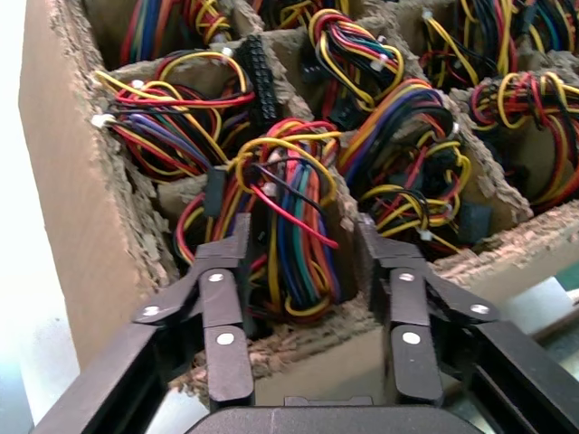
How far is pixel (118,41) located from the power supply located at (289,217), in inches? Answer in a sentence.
distance from pixel (118,41) to the power supply located at (289,217) is roughly 7.7 in
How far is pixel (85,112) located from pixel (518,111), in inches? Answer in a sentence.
distance from pixel (85,112) to pixel (518,111) is roughly 9.4 in
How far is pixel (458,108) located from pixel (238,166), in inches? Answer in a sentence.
distance from pixel (458,108) to pixel (238,166) is roughly 5.6 in
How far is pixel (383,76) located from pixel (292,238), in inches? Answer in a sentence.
distance from pixel (383,76) to pixel (292,238) is roughly 4.3 in
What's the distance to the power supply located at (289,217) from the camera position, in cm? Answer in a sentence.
The depth of the power supply located at (289,217) is 16.7 cm.
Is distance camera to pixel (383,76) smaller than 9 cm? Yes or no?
No.
